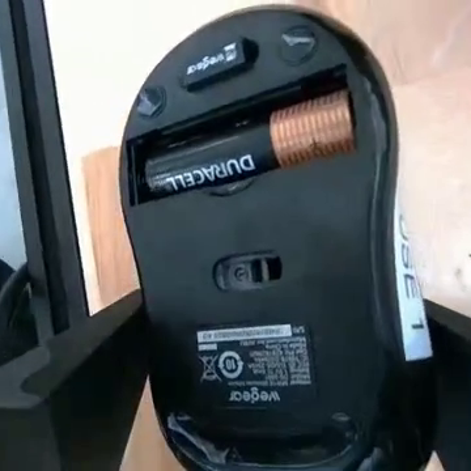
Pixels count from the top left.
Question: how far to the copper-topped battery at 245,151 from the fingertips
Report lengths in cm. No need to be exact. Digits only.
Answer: 5

